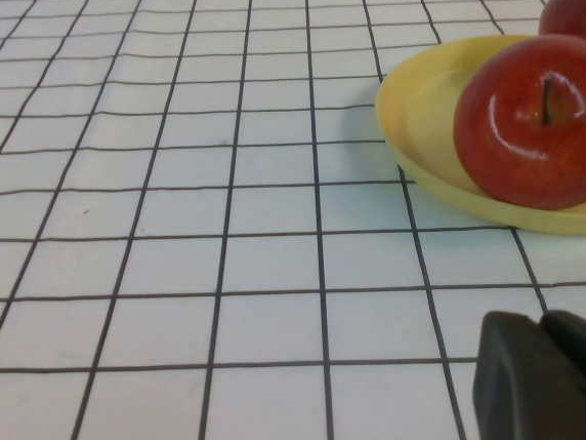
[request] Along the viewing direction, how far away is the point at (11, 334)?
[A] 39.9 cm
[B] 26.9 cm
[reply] B
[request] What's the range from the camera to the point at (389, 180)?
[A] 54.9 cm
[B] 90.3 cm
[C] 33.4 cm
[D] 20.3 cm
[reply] C
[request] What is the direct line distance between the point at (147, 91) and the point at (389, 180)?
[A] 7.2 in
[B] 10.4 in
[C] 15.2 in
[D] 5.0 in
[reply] A
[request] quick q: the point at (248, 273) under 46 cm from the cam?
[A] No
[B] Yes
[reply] B
